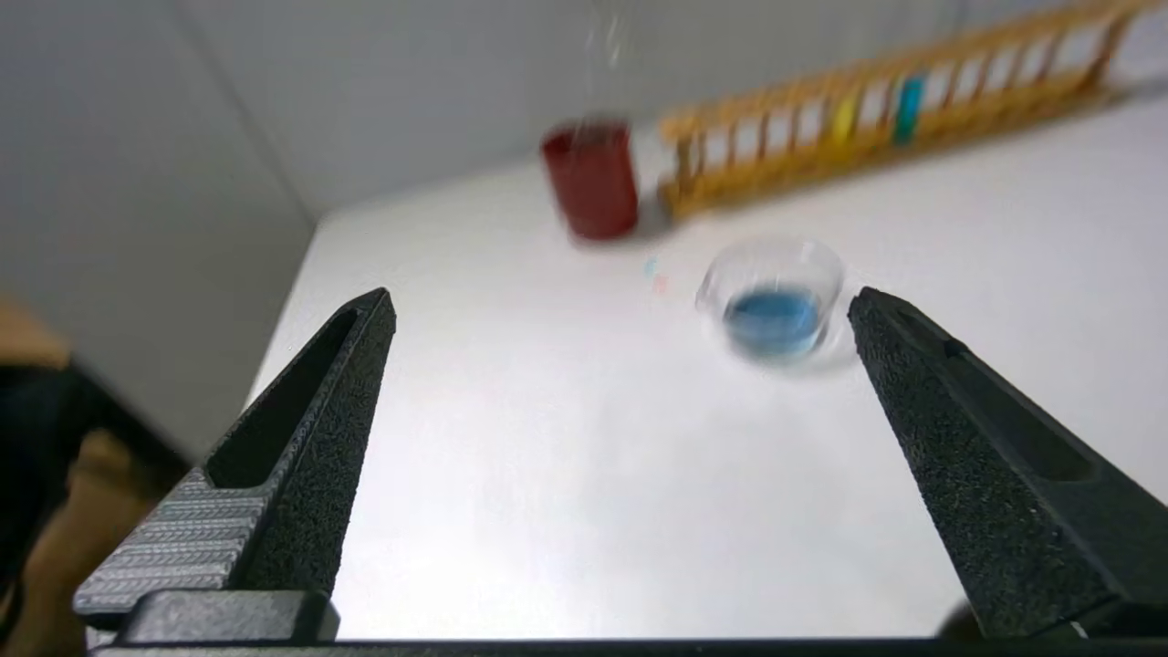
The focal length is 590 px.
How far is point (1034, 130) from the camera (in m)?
0.495
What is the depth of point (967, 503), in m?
0.084
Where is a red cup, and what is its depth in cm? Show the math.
Location: (606, 206)
Edges: (582, 121), (597, 239)
Size in pixels = √((597 - 582)² + (239 - 121)²) = 119 px
Actual size ≈ 10.7 cm
Depth = focal length × actual size / size in pixels = 590 × 10.7 / 119 = 53.1 cm
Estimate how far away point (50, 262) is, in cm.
76.7
